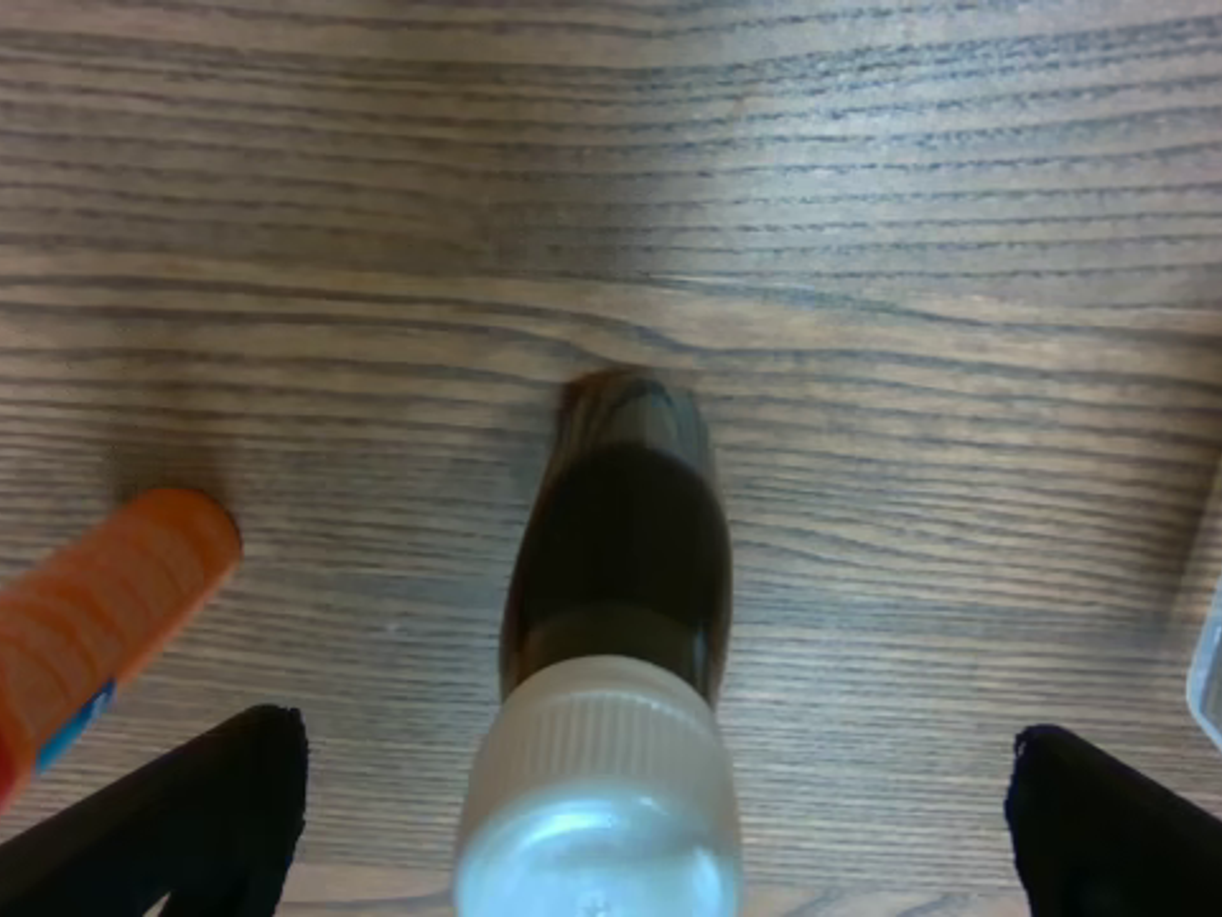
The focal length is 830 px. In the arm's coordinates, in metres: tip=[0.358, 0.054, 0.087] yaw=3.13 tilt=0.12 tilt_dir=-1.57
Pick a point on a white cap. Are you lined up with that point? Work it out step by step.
White cap: at (602, 785)
Where the gripper would land: (646, 753)
Error right in the image: about -0.005 m
Error up in the image: about 0.006 m (as if seen from straight overhead; perspective puts the point's pixel below the landing spot)
Image right, in the arm's axes = (cos(yaw), sin(yaw)) = (cos(3.13), sin(3.13)) = (-1.000, 0.012)
Image up, in the arm's axes = (-sin(yaw), cos(yaw)) = (-0.012, -1.000)
Move = error right * image right + error up * image up = -0.005 * (-1.000, 0.012) + 0.006 * (-0.012, -1.000) = (0.005, -0.006) m
New position = tip + move = (0.358, 0.054) + (0.005, -0.006) = (0.363, 0.048) m
Length of the move = sqrt(0.005^2 + (-0.006)^2) = 0.008 m
Lined up (within 0.02 m)? 0.008 < 0.02, so yes
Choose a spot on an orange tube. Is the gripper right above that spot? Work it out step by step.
Orange tube: at (16, 673)
Where the gripper would land: (646, 753)
Error right in the image: about -0.099 m
Error up in the image: about -0.010 m (as if seen from straight overhead; perspective puts the point's pixel above the landing spot)
Image right, in the arm's axes = (cos(yaw), sin(yaw)) = (cos(3.13), sin(3.13)) = (-1.000, 0.012)
Image up, in the arm's axes = (-sin(yaw), cos(yaw)) = (-0.012, -1.000)
Move = error right * image right + error up * image up = -0.099 * (-1.000, 0.012) + (-0.010) * (-0.012, -1.000) = (0.099, 0.009) m
New position = tip + move = (0.358, 0.054) + (0.099, 0.009) = (0.457, 0.063) m
Length of the move = sqrt(0.099^2 + 0.009^2) = 0.099 m
Lined up (within 0.02 m)? 0.099 >= 0.02, so no
